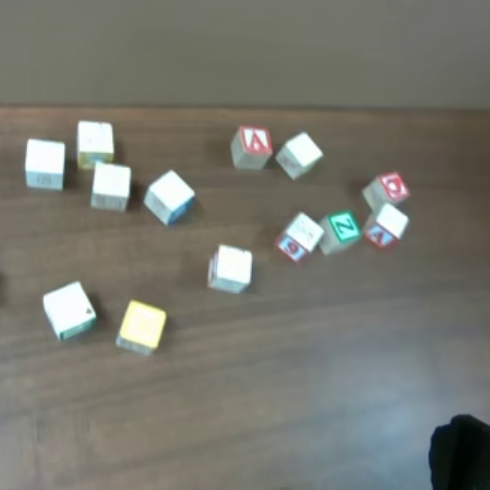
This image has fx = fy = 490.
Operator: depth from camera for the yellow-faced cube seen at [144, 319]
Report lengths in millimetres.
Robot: 376 millimetres from the camera.
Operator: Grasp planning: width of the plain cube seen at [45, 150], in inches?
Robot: Around 1 inch, I'd say.
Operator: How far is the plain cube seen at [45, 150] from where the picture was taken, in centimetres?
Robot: I'd estimate 40 centimetres.
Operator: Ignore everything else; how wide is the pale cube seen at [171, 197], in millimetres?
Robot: 40 millimetres or so.
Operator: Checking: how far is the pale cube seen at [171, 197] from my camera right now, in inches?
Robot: Around 17 inches.
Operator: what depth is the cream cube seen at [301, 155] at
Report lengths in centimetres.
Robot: Its depth is about 48 centimetres.
